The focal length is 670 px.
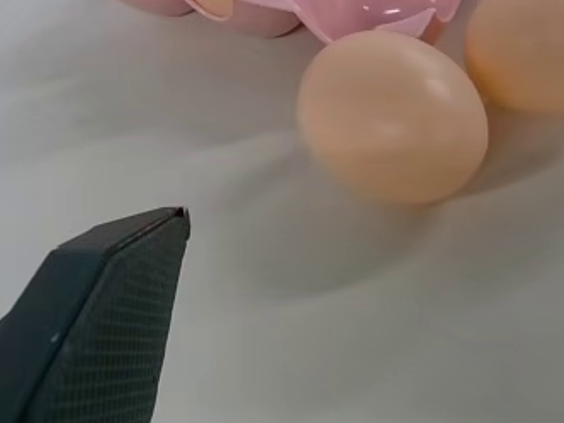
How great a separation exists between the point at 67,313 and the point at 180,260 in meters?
0.033

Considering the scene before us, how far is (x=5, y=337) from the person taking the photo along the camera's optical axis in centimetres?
6.8

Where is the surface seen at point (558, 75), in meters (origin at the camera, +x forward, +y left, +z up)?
(0.153, -0.066, 0.033)

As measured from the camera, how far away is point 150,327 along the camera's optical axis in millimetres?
87

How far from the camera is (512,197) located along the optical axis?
0.520 ft

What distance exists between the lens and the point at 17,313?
70mm

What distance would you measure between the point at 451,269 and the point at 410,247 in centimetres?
1.2

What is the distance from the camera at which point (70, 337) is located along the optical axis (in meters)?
0.067

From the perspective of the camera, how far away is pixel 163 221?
9.5cm

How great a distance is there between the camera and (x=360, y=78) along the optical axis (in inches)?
6.01

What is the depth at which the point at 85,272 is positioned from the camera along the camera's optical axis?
0.243ft

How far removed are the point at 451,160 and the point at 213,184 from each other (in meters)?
0.076

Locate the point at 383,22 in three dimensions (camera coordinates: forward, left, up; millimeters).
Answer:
(202, -31, 58)

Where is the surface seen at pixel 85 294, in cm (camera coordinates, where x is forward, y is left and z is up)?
(7.1, 2.0, -0.8)

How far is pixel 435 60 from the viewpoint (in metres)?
0.151

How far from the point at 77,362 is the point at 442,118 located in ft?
0.333
